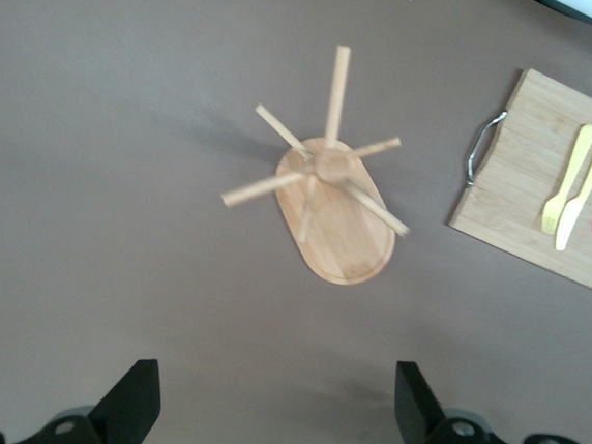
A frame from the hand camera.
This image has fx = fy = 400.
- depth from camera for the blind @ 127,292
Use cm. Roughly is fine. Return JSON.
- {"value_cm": null}
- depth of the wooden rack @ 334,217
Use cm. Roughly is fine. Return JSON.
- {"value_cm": 58}
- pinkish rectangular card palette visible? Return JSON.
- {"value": false}
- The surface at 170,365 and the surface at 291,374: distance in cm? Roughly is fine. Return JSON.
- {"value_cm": 19}
